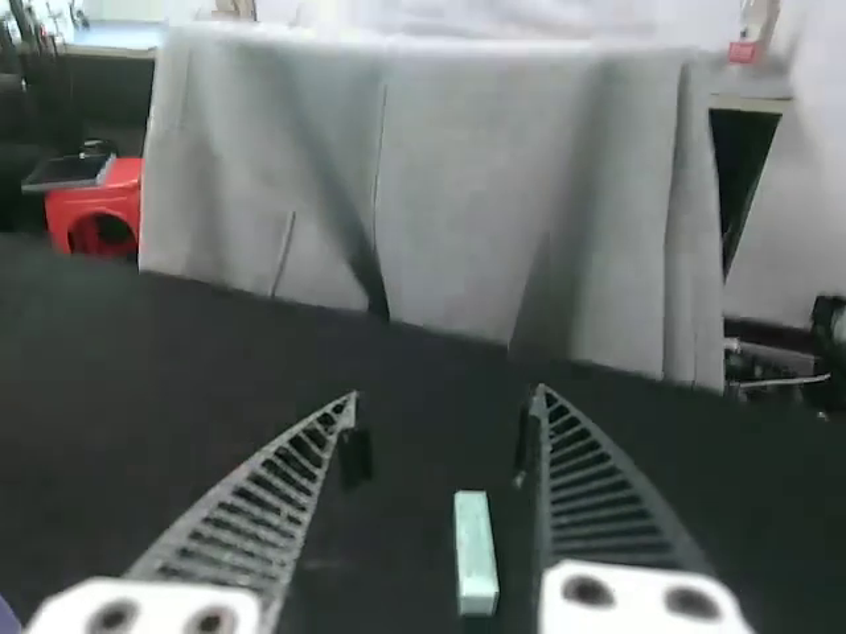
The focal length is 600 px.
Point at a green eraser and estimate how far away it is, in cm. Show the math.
Location: (475, 547)
Endpoints: (454, 554), (494, 552)
Span in pixels = sqrt((494 - 454)^2 + (554 - 552)^2) = 40 px
Actual span: about 1.9 cm
Depth = focal length * actual span / span in pixels = 600 * 1.9 / 40 = 28.5 cm
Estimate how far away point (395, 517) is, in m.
0.320
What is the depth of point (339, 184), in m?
0.492
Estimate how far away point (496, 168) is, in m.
0.455
